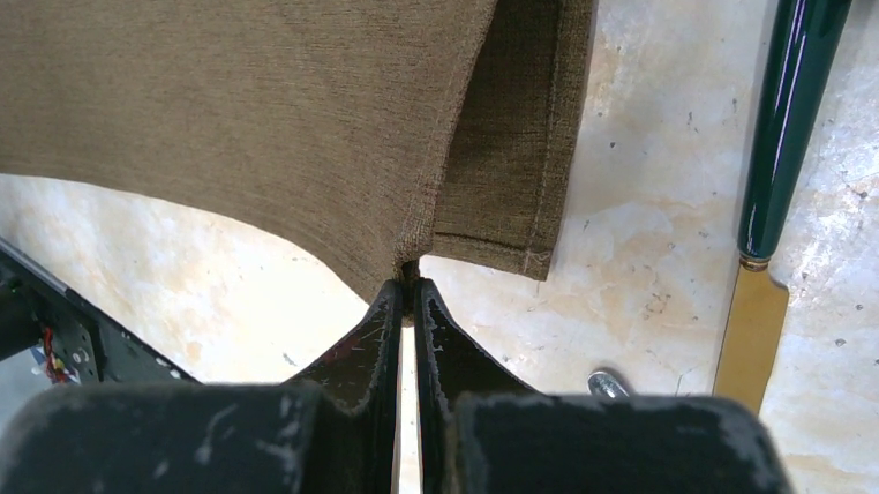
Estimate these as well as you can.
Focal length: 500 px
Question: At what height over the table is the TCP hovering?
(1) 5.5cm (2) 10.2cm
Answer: 1

